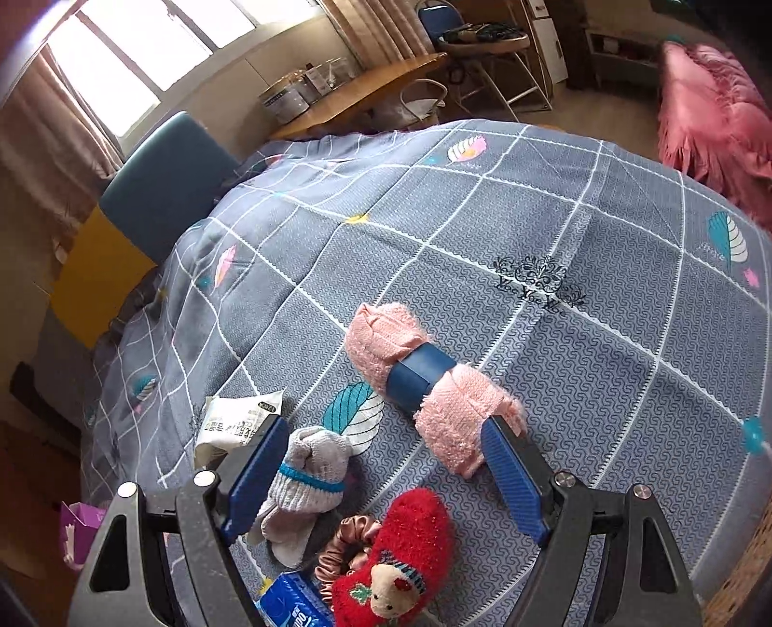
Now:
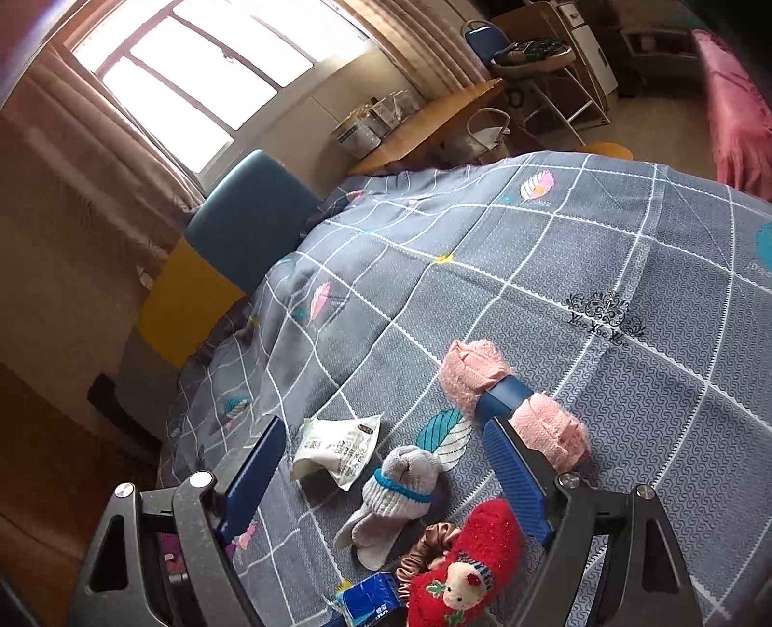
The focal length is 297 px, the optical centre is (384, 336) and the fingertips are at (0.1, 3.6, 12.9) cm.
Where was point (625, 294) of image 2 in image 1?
[561, 259]
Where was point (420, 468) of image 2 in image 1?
[326, 453]
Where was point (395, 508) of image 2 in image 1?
[302, 500]
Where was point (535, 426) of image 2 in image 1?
[460, 404]
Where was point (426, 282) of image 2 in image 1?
[336, 243]
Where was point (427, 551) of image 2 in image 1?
[345, 548]
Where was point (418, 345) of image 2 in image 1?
[323, 311]
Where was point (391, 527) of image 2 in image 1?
[301, 521]
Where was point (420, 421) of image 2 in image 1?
[326, 396]
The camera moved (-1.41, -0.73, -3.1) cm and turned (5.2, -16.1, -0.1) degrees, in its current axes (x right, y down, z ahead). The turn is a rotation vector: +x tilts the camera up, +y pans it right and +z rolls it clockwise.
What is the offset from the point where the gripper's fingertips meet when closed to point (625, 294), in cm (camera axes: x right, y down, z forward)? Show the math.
Same point in image 1: (561, 259)
Lens distortion: too large to triangulate
Estimated depth ≈ 18.1 cm
Right of the camera ≈ 19.7 cm
Down from the camera ≈ -3.5 cm
Offset = (right, down, depth) - fingertips = (19.7, -3.5, 18.1) - (0.1, 3.6, 12.9) = (19.6, -7.1, 5.2) cm
Is that point where the fingertips would close? no
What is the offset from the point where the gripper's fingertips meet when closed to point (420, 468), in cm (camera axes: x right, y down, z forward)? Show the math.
Same point in image 1: (326, 453)
Lens distortion: too large to triangulate
Estimated depth ≈ 19.5 cm
Right of the camera ≈ 2.6 cm
Down from the camera ≈ 9.3 cm
Offset = (right, down, depth) - fingertips = (2.6, 9.3, 19.5) - (0.1, 3.6, 12.9) = (2.5, 5.7, 6.6) cm
Is that point where the fingertips would close? no
